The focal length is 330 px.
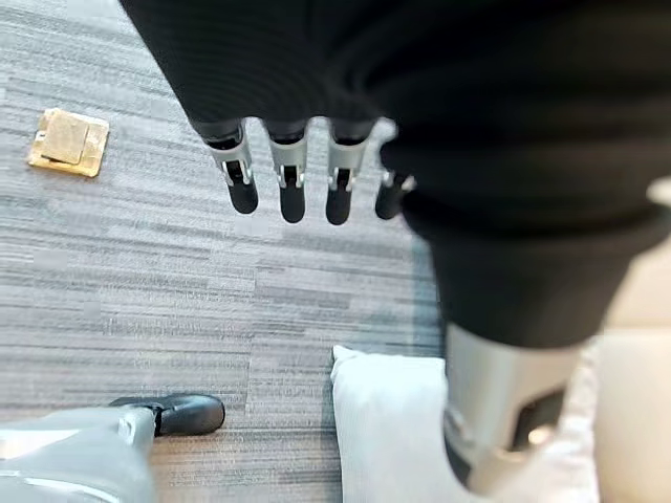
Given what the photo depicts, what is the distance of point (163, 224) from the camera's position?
1.913 ft

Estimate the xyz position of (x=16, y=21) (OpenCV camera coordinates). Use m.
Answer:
(-0.582, -0.447, 0.565)

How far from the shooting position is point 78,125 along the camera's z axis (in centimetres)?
56.5

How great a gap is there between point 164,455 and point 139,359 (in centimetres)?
16.0

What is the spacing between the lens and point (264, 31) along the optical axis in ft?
0.20

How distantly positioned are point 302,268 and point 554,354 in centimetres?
59.2

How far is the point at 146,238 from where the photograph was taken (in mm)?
573

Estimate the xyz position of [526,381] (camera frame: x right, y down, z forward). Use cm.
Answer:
(3.7, 2.2, 6.6)

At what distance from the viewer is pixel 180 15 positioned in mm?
63

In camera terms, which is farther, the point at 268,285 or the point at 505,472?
the point at 268,285

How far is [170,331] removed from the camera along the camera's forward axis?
0.56m

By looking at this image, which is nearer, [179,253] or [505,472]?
[505,472]

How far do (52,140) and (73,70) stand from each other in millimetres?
142

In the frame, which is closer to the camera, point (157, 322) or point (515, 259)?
point (515, 259)

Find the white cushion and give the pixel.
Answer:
[388, 430]

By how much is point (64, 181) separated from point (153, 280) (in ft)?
0.71

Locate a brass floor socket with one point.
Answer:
(68,140)

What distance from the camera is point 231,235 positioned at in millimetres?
613

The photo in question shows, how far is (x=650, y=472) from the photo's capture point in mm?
348
